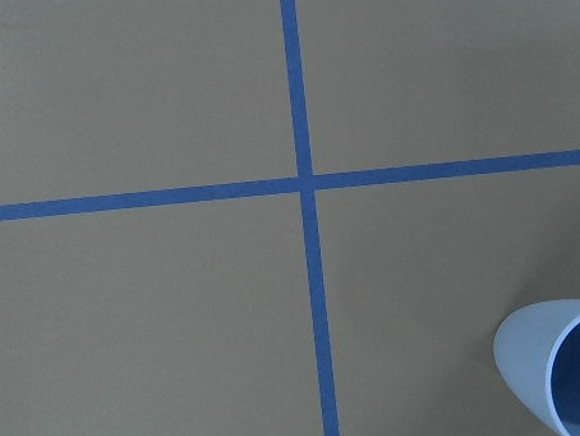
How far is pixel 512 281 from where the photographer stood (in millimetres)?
394

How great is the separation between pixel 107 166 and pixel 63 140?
0.114ft

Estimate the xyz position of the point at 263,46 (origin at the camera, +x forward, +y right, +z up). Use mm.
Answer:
(397, -18, 115)

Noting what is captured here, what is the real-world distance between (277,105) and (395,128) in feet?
0.26

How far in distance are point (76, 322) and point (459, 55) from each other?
0.31 m

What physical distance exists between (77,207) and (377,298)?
20.7 cm

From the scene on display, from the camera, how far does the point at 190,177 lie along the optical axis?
0.39 meters

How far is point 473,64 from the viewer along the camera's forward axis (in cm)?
39.9

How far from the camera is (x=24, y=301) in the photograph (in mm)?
388

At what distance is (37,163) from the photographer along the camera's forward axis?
0.39 m

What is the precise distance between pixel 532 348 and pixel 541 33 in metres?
0.21

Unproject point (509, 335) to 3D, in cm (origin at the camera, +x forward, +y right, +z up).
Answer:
(36.4, 13.4, -7.2)

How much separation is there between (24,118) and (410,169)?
0.26 m

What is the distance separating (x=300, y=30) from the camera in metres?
0.40

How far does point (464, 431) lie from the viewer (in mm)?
390

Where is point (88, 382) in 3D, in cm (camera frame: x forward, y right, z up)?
(38.7, -13.1, -10.7)

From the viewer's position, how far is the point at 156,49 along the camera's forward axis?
0.40m

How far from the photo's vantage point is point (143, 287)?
1.280 ft
